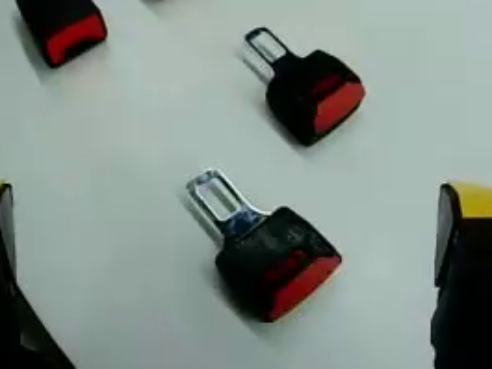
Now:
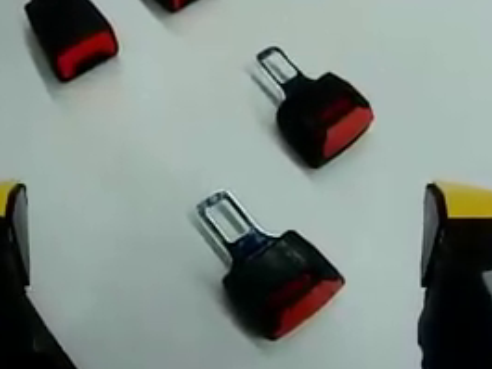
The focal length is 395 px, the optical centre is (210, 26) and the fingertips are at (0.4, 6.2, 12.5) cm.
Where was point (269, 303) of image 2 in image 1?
[263, 283]
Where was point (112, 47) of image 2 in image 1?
[101, 32]
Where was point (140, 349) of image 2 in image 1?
[132, 335]
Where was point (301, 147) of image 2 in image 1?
[292, 125]
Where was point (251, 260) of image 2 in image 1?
[244, 239]
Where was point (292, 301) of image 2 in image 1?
[287, 280]
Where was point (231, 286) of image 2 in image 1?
[223, 266]
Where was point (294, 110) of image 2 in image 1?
[284, 88]
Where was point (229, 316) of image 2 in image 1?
[222, 298]
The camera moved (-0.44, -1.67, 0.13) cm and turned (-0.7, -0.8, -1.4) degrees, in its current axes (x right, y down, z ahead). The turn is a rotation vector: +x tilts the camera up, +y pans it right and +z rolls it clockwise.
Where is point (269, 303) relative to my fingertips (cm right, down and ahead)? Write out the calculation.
Same point in image 1: (263, 283)
Lens distortion: too large to triangulate
Depth ≈ 16.0 cm
Right of the camera ≈ 3.0 cm
Down from the camera ≈ 13.8 cm
From the fingertips = (right, down, depth) - fingertips = (3.0, 13.8, 16.0) - (0.4, 6.2, 12.5) = (2.6, 7.6, 3.5) cm
Would closing now pinch that exact spot? no
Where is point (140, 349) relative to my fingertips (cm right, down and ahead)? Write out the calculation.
Same point in image 1: (132, 335)
Lens distortion: too large to triangulate
Depth ≈ 15.7 cm
Right of the camera ≈ -3.8 cm
Down from the camera ≈ 17.4 cm
From the fingertips = (right, down, depth) - fingertips = (-3.8, 17.4, 15.7) - (0.4, 6.2, 12.5) = (-4.2, 11.2, 3.2) cm
Would closing now pinch that exact spot? no
